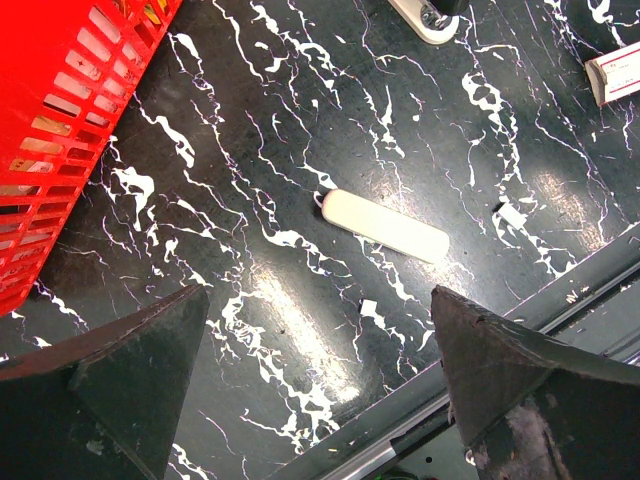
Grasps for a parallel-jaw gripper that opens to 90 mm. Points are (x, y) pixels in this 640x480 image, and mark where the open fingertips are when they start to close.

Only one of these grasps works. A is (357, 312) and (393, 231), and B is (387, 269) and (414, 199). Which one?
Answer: B

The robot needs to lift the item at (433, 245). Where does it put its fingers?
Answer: [[366, 252], [390, 197]]

